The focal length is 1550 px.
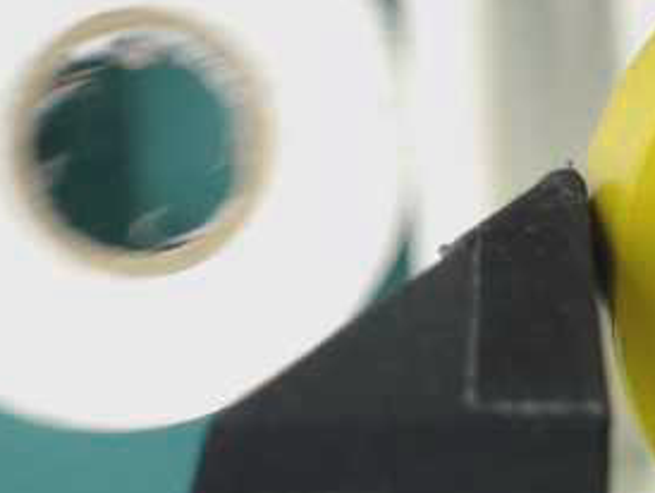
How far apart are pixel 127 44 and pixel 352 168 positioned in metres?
0.037

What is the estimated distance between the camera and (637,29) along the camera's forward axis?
0.789 feet

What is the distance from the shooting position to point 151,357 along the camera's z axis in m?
0.213

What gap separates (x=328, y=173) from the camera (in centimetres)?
21.7

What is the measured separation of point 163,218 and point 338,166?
0.030 m

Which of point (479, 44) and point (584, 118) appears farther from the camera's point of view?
point (584, 118)

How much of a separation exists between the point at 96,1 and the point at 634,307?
3.91 inches

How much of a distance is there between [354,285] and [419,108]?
32mm

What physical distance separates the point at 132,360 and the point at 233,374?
14 mm

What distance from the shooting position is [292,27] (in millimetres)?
217

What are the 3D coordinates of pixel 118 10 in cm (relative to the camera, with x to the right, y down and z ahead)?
(-2.9, -3.2, 21.4)

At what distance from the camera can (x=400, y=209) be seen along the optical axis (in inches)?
8.61

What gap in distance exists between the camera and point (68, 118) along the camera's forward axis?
228 mm

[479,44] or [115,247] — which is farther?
[115,247]

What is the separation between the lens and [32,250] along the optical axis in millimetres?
211

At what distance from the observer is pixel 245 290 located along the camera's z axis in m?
0.215

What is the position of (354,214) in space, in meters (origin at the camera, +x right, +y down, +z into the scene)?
(0.004, -0.005, 0.218)

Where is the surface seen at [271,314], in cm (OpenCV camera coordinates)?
(-0.8, 0.9, 21.6)

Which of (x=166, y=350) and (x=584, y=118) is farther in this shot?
(x=584, y=118)

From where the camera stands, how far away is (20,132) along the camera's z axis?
0.213 m
